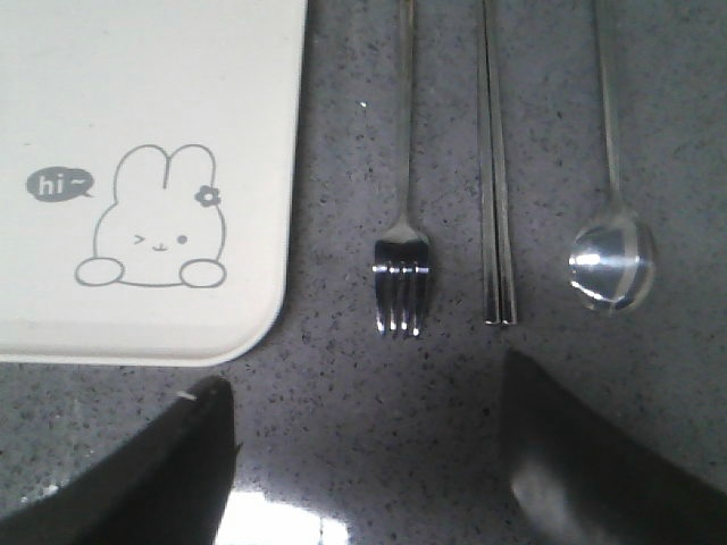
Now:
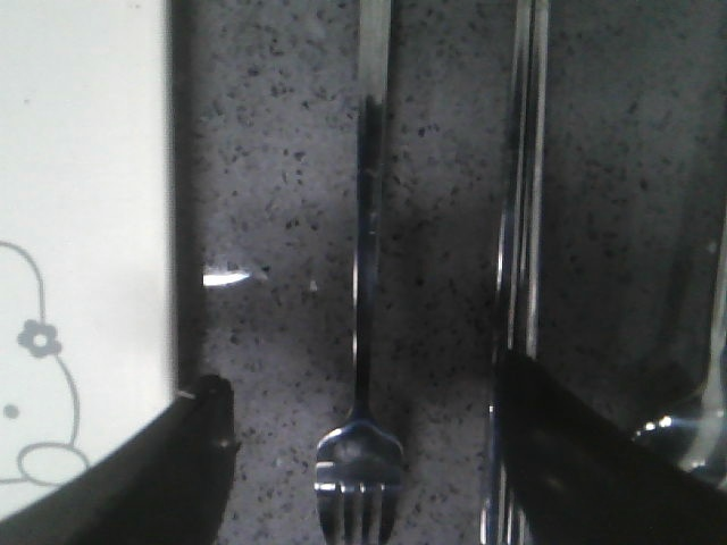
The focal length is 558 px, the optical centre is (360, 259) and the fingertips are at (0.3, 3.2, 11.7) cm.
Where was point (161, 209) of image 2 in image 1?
[290, 114]
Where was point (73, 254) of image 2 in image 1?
[234, 150]
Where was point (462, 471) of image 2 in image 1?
[469, 282]
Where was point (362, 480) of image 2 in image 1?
[404, 263]
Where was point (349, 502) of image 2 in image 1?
[395, 280]
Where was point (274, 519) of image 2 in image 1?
[342, 316]
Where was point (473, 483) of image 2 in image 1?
[477, 289]
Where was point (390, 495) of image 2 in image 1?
[421, 276]
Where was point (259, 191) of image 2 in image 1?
[342, 121]
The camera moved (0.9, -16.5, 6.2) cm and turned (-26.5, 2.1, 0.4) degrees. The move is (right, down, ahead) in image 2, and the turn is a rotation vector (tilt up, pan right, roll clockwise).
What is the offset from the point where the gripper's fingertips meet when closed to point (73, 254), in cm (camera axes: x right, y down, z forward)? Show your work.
In image 1: (234, 150)
Lens distortion: small
Corrected for the turn = (234, 150) rotated by (26.5, -2.1, -0.4) degrees = (177, -172)
Shift in y = -172 − 254 = -426 px
Pixels from centre = -172 − 259 = -431 px
Depth = (focal length × move down − pixels from centre × move ahead) / shift = (558 × (-16.5) − (-431) × 6.2) / (-426) = (-9207 − (-2672.2)) / (-426) = -6534.8 / (-426) = 15.3 cm
Right of the camera = (x − centre x) × depth / focal length = (73 − 360) × 15.3 / 558 = -7.9 cm
Down from the camera = (y − centre y) × depth / focal length = (254 − 259) × 15.3 / 558 = -0.1 cm
Offset = (right, down, depth) − fingertips = (-7.9, -0.1, 15.3) − (0.3, 3.2, 11.7) = (-8.2, -3.3, 3.6) cm
Between the fingers? no
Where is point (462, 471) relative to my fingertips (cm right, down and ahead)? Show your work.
In image 1: (469, 282)
Lens distortion: small
Corrected for the turn = (469, 282) rotated by (26.5, -2.1, -0.4) degrees = (456, 9)
Shift in y = 9 − 471 = -462 px
Pixels from centre = 9 − 259 = -250 px
Depth = (focal length × move down − pixels from centre × move ahead) / shift = (558 × (-16.5) − (-250) × 6.2) / (-462) = (-9207 − (-1550)) / (-462) = -7657 / (-462) = 16.6 cm
Right of the camera = (x − centre x) × depth / focal length = (462 − 360) × 16.6 / 558 = 3.0 cm
Down from the camera = (y − centre y) × depth / focal length = (471 − 259) × 16.6 / 558 = 6.3 cm
Offset = (right, down, depth) − fingertips = (3.0, 6.3, 16.6) − (0.3, 3.2, 11.7) = (2.7, 3.1, 4.9) cm
Between the fingers? no
